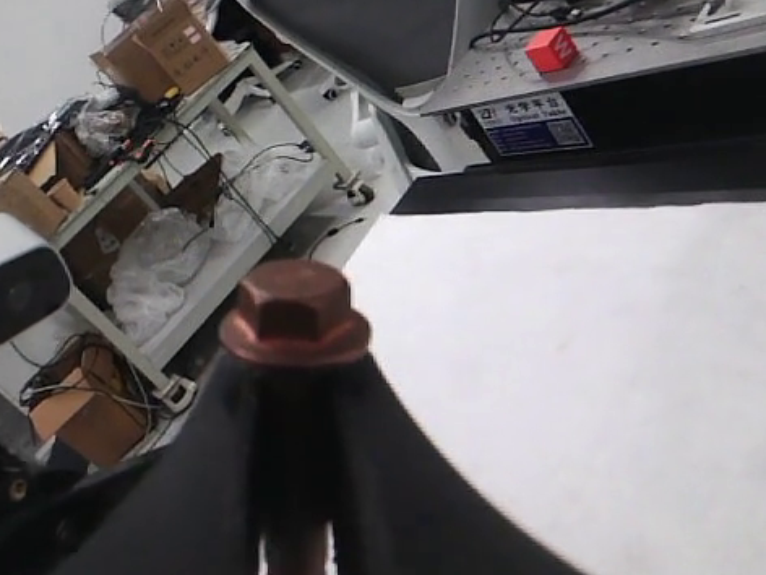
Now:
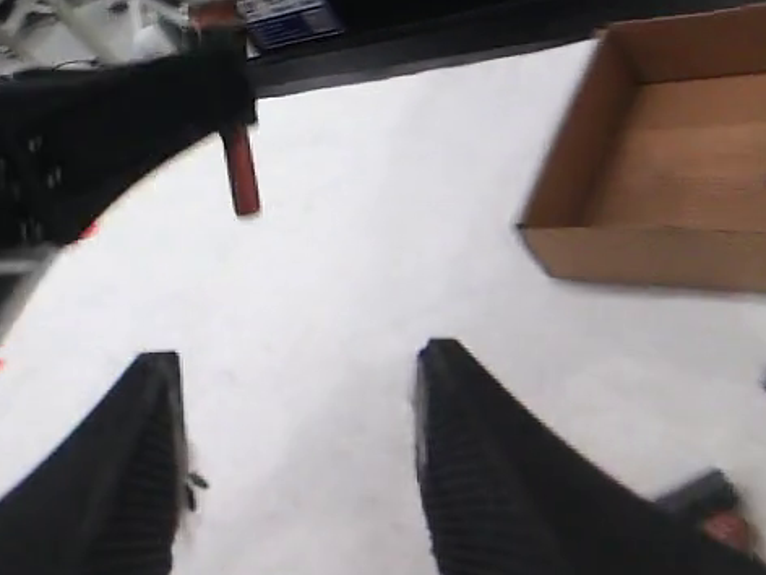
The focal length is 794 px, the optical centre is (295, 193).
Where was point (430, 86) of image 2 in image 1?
[709, 221]
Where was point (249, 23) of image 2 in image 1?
[485, 129]
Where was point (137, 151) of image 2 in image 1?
moved
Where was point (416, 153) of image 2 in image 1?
[692, 299]
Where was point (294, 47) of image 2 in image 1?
[538, 158]
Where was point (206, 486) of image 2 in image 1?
out of view
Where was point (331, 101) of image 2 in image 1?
[581, 224]
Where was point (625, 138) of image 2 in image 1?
out of view
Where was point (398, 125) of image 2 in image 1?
[667, 263]
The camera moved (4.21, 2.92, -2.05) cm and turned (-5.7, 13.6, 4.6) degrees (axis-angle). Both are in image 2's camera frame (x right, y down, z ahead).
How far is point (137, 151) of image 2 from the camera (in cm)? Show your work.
In image 1: it moved, so can't triangulate
Depth by eye ≈ 26.9 cm
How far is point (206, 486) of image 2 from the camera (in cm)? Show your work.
In image 1: out of view, so can't triangulate
Depth by eye ≈ 51.1 cm
